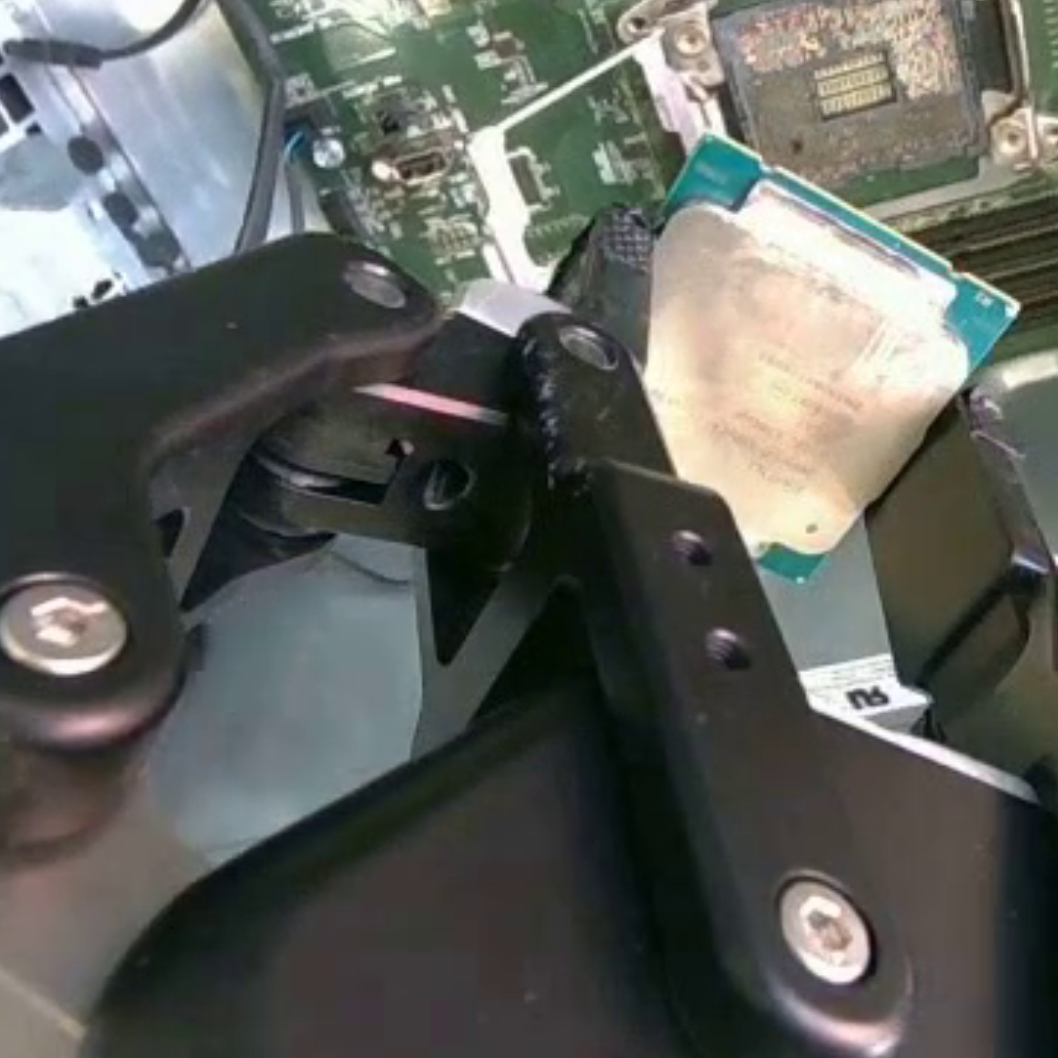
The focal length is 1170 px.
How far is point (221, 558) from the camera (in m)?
0.094
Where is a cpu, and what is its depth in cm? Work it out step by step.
Location: (801, 361)
Edges: (654, 227), (910, 451)
Apparent size = √((910 − 654)² + (451 − 227)²) = 340 px
True size ≈ 4.4 cm
Depth = focal length × true size / apparent size = 1170 × 4.4 / 340 = 15.1 cm
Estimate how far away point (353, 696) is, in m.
0.303
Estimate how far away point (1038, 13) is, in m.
0.278
